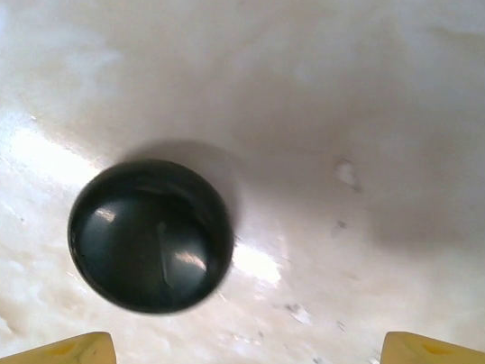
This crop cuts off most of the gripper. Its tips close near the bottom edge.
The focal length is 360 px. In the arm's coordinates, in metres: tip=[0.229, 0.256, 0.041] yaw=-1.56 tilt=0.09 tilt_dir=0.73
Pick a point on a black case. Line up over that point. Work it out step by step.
Black case: pixel (149, 235)
Spot straight below the gripper: (253, 280)
Offset right in the picture ~ -0.029 m
Offset up in the picture ~ 0.026 m
Picture right, in the arm's axes = (cos(yaw), sin(yaw)) = (cos(-1.56), sin(-1.56)) = (0.011, -1.000)
Picture up, in the arm's axes = (-sin(yaw), cos(yaw)) = (1.000, 0.011)
Move = offset right * picture right + offset up * picture up = -0.029 * (0.011, -1.000) + 0.026 * (1.000, 0.011) = (0.026, 0.029) m
New position = tip + move = (0.229, 0.256) + (0.026, 0.029) = (0.255, 0.285) m
Distance to move = sqrt(0.026**2 + 0.029**2) = 0.039 m
Lined up before the move (within 0.02 m)? 0.039 >= 0.02, so no
